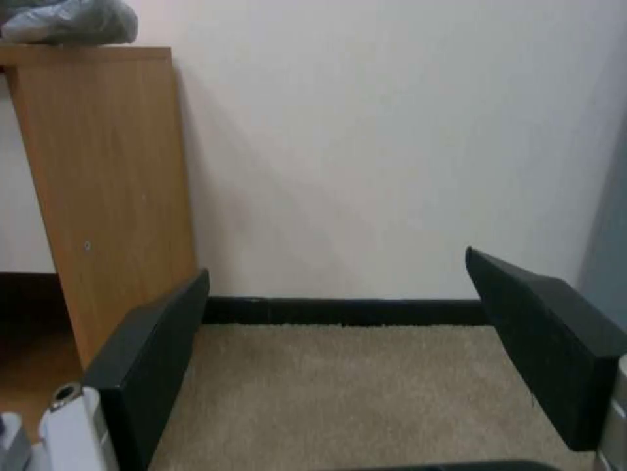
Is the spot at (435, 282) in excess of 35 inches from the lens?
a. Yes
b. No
b
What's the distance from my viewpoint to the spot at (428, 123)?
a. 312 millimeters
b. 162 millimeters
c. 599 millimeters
c
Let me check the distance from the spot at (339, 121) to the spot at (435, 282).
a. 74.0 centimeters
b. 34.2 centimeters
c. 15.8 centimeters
b
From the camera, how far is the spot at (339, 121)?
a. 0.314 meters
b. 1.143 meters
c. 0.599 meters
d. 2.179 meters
c
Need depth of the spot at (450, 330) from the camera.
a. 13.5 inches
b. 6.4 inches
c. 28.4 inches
c
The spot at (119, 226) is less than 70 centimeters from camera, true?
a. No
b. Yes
b
